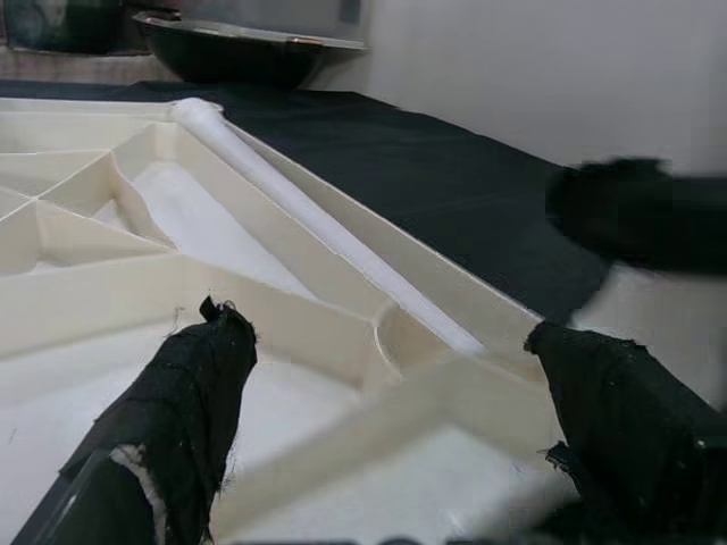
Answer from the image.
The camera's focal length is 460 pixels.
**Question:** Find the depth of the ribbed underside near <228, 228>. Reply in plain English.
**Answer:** Maybe 309 mm.

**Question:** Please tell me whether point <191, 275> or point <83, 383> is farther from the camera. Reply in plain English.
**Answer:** Point <191, 275>, I'd say.

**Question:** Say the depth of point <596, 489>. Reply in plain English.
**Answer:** I'd say 78 mm.

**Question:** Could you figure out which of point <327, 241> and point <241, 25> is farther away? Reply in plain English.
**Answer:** Point <241, 25> is further.

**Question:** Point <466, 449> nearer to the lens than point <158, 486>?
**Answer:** no

